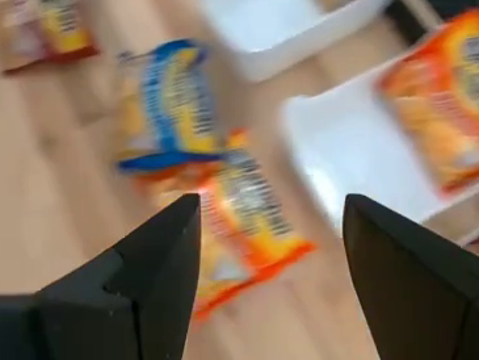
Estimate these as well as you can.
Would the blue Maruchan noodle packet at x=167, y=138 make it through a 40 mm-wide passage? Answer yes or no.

No.

